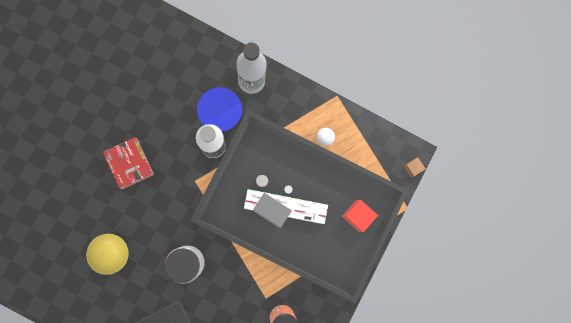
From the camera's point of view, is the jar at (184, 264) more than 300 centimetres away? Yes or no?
no

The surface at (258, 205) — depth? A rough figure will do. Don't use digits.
one hundred twenty-one centimetres

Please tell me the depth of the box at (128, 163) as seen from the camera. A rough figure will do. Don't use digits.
one hundred twenty-five centimetres

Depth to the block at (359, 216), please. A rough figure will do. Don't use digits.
one hundred twenty-three centimetres

